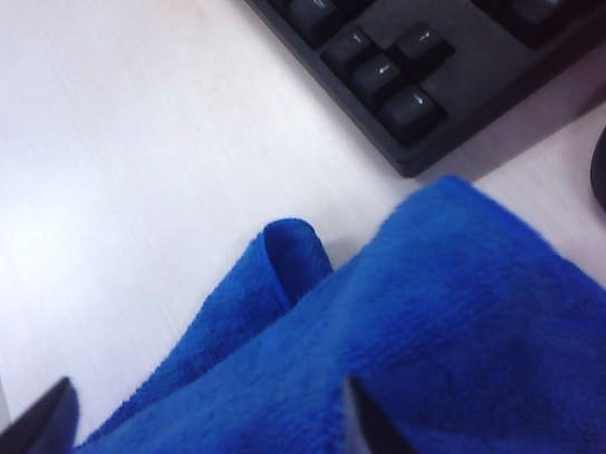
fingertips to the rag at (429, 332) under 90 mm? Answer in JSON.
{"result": true}

